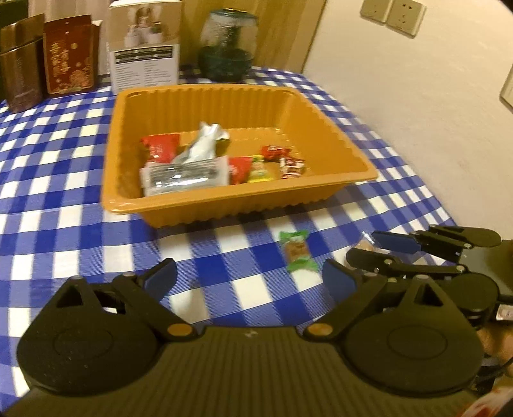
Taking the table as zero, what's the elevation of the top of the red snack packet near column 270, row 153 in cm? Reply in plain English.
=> Measured up from the table, the highest point of the red snack packet near column 270, row 153 is at 1.9 centimeters.
